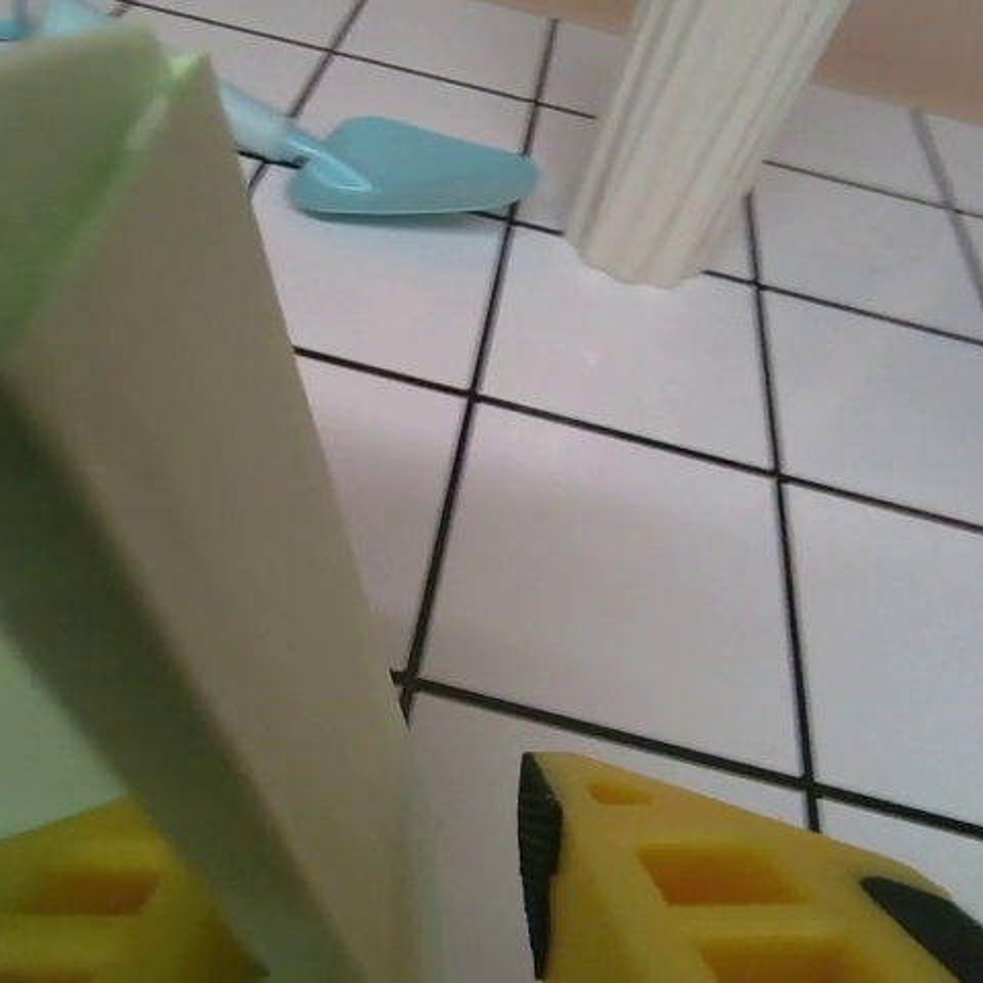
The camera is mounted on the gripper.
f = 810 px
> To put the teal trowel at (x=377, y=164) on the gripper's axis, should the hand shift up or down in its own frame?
up
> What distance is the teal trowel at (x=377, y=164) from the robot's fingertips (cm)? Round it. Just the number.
28
